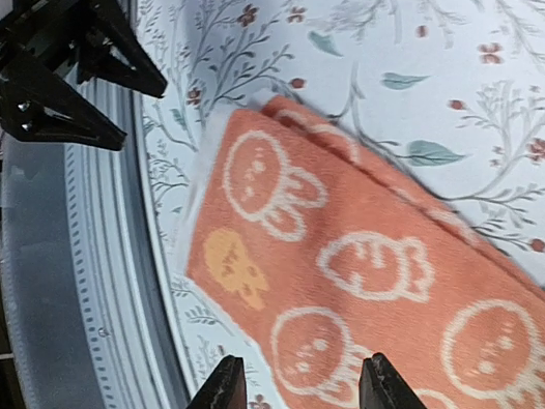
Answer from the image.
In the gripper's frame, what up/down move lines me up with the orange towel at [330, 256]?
down: 2.1 centimeters
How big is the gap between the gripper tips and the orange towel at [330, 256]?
9.0 centimeters
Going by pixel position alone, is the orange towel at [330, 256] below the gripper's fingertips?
no
